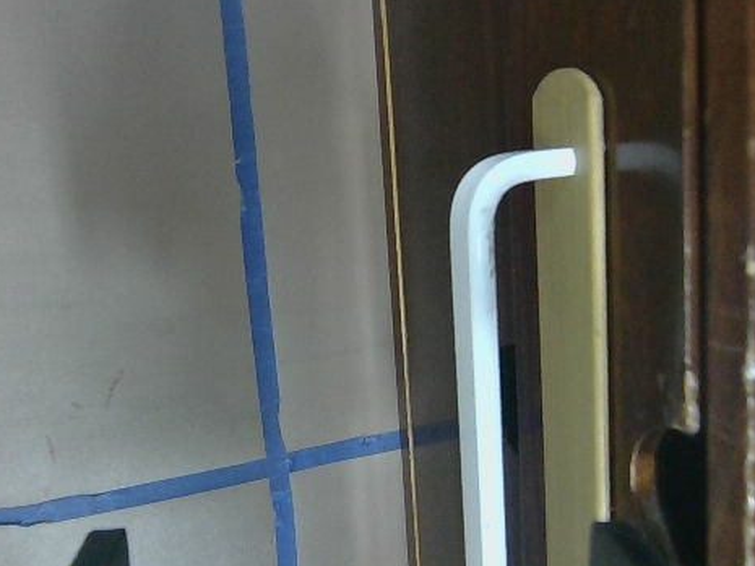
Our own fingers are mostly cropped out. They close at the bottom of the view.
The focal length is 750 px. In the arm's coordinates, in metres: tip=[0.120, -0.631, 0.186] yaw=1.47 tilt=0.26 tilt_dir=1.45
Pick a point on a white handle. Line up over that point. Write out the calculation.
White handle: at (489, 180)
Where the gripper would land: (220, 351)
Error right in the picture ≈ 0.048 m
Error up in the picture ≈ 0.075 m
Picture right, in the arm's axes = (cos(yaw), sin(yaw)) = (cos(1.47), sin(1.47)) = (0.101, 0.995)
Picture up, in the arm's axes = (-sin(yaw), cos(yaw)) = (-0.995, 0.101)
Move = error right · picture right + error up · picture up = 0.048 · (0.101, 0.995) + 0.075 · (-0.995, 0.101) = (-0.070, 0.055) m
New position = tip + move = (0.120, -0.631) + (-0.070, 0.055) = (0.050, -0.576) m
Distance to move = √((-0.070)² + 0.055²) = 0.089 m
Lined up already (within 0.02 m)? 0.089 ≥ 0.02, so no
